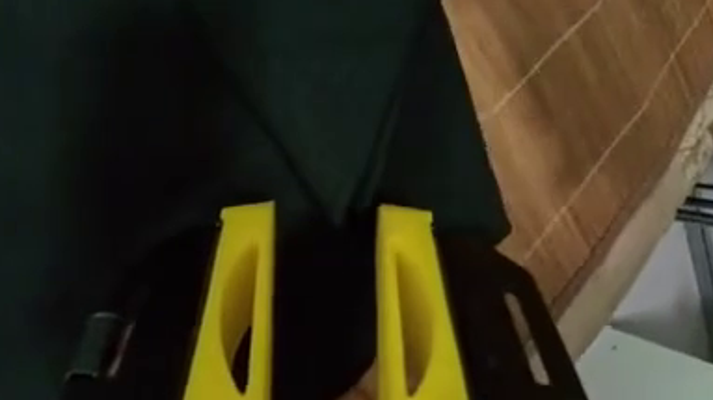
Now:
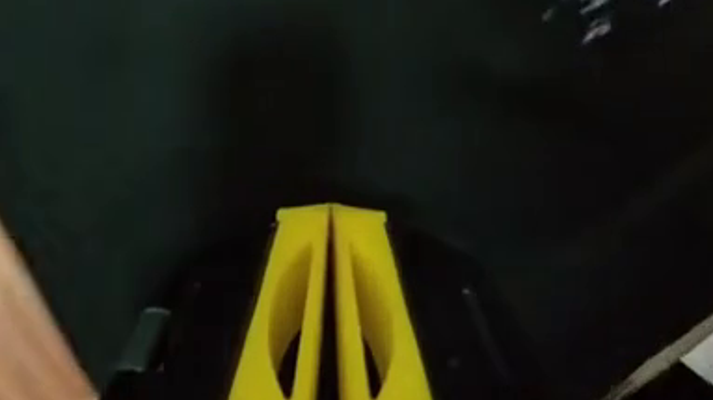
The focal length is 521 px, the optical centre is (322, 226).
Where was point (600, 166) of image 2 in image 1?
[16, 268]
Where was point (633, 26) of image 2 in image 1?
[24, 44]
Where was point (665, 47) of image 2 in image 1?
[95, 51]
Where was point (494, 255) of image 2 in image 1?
out of view
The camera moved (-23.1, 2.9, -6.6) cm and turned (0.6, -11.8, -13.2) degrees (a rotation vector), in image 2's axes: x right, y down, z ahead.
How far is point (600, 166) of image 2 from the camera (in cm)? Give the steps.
Same point in image 1: (16, 268)
Lens distortion: too large to triangulate
Depth ≈ 26.3 cm
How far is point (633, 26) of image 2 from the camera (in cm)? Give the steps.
Same point in image 1: (24, 44)
Lens distortion: too large to triangulate
Depth ≈ 25.1 cm
